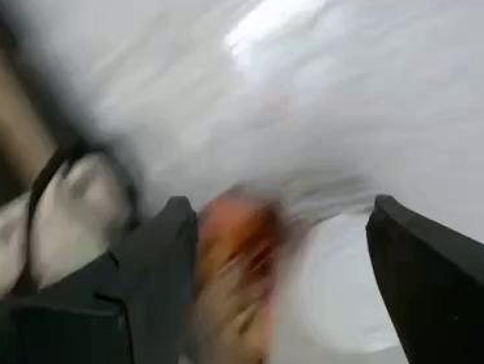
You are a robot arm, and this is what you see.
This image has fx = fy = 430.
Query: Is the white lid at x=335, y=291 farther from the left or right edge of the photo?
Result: left
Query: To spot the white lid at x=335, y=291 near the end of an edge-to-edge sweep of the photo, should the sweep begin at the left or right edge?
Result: left
